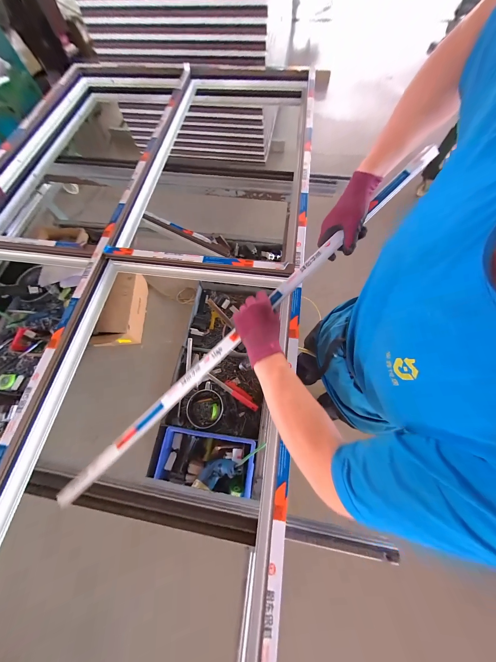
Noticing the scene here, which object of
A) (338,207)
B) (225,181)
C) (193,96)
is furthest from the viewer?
(193,96)

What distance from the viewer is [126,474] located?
1.103 metres

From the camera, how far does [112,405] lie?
127.7cm

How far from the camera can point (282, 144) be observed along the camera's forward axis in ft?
7.321

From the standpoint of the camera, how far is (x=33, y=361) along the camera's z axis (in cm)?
102.9

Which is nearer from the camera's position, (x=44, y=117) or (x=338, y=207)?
(x=338, y=207)

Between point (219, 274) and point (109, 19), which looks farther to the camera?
point (109, 19)

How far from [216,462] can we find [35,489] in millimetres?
490

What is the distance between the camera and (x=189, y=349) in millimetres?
993

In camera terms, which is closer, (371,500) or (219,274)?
(371,500)

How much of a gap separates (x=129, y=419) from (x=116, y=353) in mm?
429

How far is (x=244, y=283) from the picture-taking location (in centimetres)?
69.9

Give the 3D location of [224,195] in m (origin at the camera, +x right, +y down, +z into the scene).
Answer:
(-0.115, -0.669, 1.082)

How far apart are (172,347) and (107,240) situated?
102.8 centimetres

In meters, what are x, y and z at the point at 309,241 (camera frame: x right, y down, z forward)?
(0.321, -0.464, 1.144)

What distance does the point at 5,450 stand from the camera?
498 mm

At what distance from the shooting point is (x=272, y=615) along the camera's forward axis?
0.383m

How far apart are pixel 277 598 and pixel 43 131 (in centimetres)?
194.2

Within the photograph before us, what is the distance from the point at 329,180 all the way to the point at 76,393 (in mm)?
1639

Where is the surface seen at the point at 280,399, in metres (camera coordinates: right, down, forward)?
(0.056, 0.118, 0.378)

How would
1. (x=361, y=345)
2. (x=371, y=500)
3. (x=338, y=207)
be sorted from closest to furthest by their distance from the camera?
(x=371, y=500)
(x=361, y=345)
(x=338, y=207)

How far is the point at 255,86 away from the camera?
3.731ft

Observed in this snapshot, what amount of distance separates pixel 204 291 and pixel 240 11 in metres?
1.823
